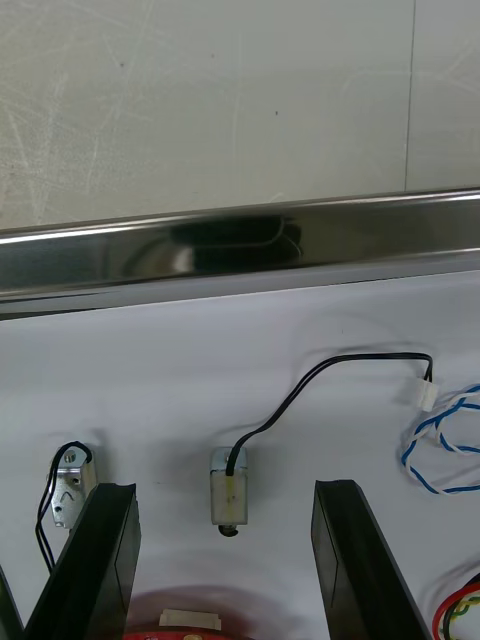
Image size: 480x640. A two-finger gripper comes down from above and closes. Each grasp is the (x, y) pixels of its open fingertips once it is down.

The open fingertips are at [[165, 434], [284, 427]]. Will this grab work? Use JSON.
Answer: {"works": false, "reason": "misses"}

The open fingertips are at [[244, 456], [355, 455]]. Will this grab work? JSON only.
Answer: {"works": false, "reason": "finger_hits_object"}

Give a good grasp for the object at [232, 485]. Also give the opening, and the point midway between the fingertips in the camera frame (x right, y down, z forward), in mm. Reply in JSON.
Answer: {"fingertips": [[174, 481], [284, 478]], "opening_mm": 34, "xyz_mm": [0, 52, 120]}

